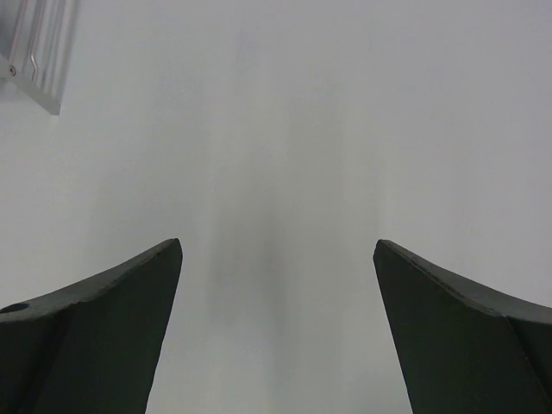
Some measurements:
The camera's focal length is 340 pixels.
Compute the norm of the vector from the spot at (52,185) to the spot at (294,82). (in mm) 260 mm.
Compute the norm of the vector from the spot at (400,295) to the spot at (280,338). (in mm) 198 mm.
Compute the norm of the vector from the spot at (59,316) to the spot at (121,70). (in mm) 345 mm.
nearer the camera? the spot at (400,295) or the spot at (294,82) The spot at (400,295).
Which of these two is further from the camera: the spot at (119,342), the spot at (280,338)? The spot at (280,338).
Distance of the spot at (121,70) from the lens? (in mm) 348 mm.
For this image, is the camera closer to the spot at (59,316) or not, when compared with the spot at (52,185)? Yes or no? Yes.
